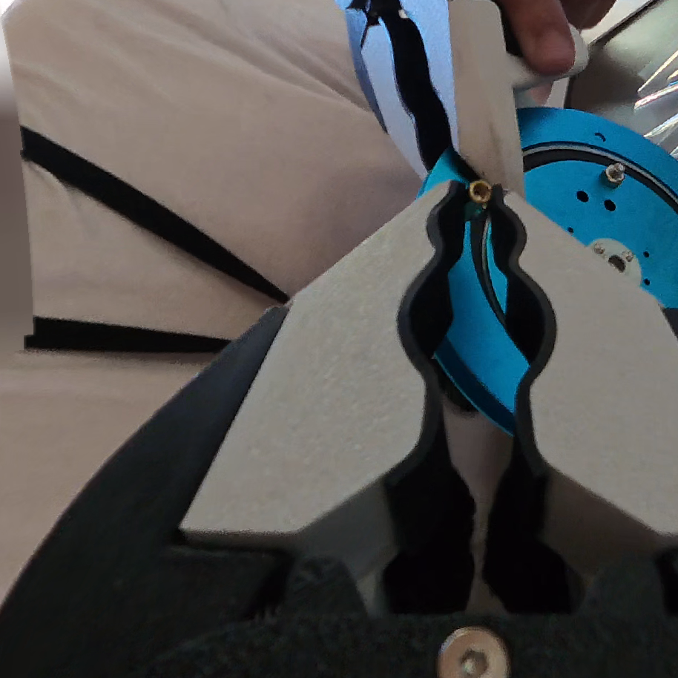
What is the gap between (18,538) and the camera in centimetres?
30.5

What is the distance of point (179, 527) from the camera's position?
0.07 metres

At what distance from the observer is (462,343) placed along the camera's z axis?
14.8 cm

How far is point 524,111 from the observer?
0.18 meters

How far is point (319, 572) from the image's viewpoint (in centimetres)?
6.6

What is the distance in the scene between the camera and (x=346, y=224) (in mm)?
337

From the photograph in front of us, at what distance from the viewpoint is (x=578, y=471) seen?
0.221 feet
